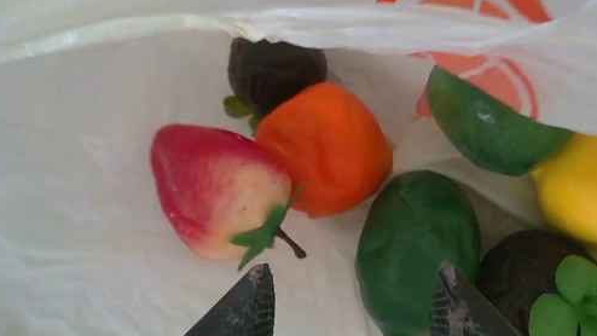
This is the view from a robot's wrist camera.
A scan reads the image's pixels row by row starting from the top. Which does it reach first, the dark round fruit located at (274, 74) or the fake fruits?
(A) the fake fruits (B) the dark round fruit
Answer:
(B)
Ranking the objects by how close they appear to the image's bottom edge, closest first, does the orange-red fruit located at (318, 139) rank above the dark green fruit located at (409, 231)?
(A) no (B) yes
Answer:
(A)
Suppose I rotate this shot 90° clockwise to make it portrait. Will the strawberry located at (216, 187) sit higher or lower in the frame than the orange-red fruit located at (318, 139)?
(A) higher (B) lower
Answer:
(A)
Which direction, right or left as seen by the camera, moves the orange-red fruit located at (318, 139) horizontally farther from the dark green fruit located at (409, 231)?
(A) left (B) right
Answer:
(A)
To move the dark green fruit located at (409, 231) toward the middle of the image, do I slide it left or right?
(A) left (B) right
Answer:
(A)
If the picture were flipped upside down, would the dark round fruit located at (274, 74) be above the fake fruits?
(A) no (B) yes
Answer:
(A)
